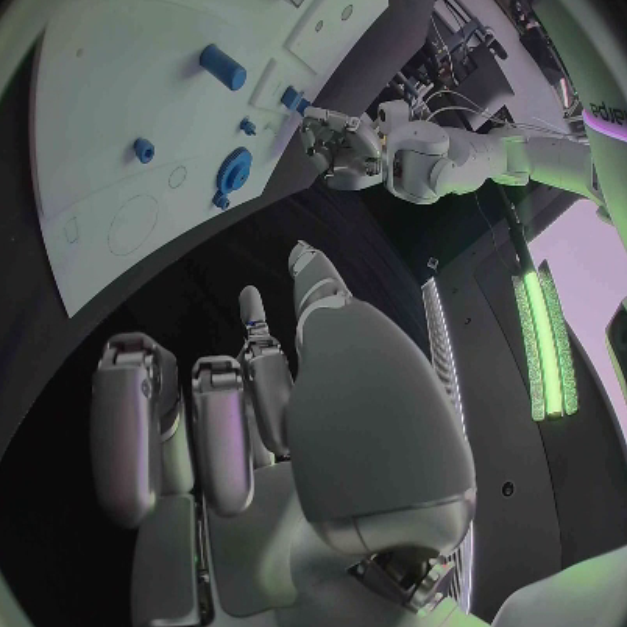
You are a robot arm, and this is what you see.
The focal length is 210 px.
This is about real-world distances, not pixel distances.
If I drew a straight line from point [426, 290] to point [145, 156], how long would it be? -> 2.93 m.
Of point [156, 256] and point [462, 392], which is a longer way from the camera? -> Point [462, 392].
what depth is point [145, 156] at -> 0.11 m.
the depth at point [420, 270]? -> 2.66 m.
